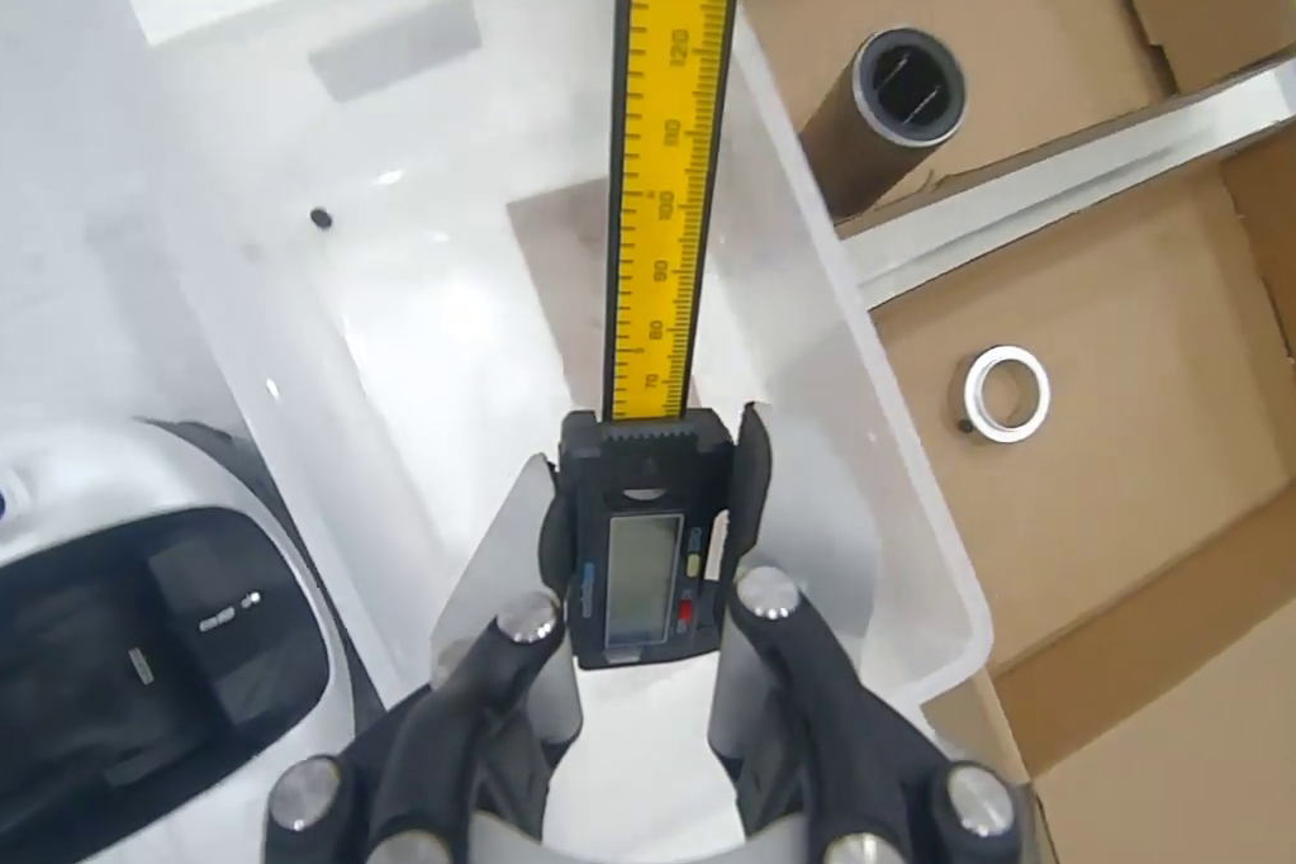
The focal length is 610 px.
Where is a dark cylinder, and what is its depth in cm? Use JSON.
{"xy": [896, 104], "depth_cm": 25.0}
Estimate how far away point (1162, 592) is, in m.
0.324
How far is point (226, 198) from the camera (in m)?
0.254
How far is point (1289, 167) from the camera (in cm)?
30.5
